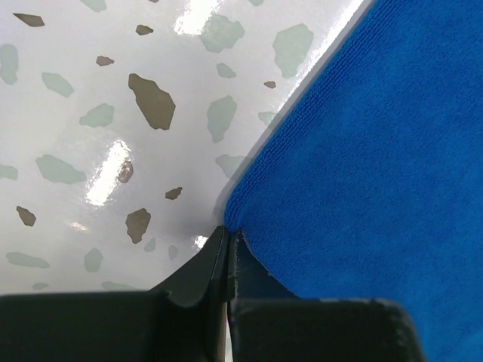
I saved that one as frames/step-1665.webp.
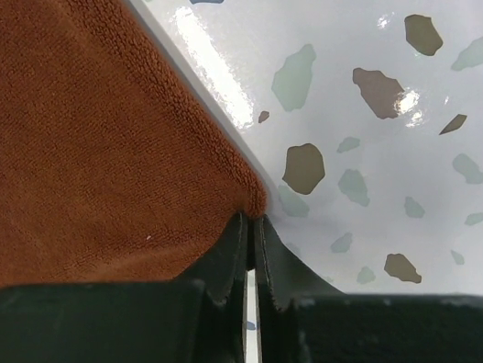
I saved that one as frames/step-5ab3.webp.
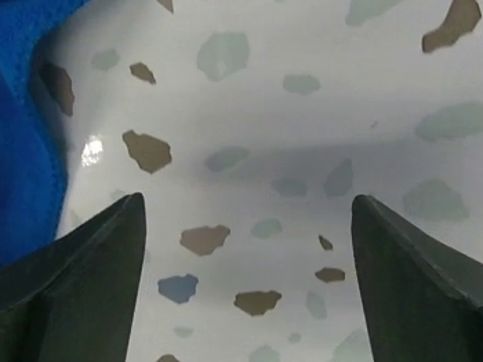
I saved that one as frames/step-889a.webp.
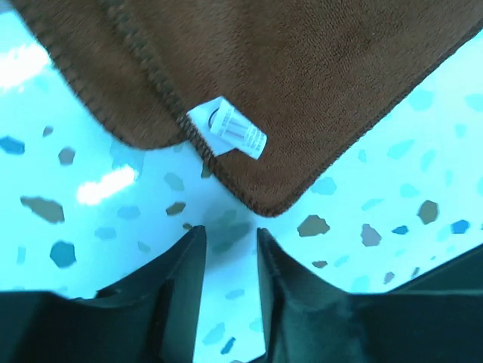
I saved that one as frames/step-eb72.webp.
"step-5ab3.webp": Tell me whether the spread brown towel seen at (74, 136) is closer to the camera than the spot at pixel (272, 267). no
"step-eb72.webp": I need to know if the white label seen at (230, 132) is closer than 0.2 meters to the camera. yes
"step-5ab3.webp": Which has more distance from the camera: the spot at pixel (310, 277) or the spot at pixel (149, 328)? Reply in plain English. I'd go with the spot at pixel (310, 277).
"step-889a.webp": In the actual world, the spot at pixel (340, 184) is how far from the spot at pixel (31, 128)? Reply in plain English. 0.113 meters or so.
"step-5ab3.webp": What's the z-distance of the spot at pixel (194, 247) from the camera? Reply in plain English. The depth is 0.156 meters.
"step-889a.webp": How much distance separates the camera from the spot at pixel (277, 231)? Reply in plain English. Roughly 0.192 meters.
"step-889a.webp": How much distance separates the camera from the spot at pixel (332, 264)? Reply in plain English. Roughly 0.190 meters.
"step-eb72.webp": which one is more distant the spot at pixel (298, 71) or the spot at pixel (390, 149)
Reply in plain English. That would be the spot at pixel (390, 149).
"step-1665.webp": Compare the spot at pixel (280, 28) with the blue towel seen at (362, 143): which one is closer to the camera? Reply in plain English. It looks like the spot at pixel (280, 28) is nearer.
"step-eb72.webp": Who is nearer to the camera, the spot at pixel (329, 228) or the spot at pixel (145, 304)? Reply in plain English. The spot at pixel (145, 304) is in front.
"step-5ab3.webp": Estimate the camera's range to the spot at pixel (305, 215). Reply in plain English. The camera is 0.146 meters from the spot at pixel (305, 215).
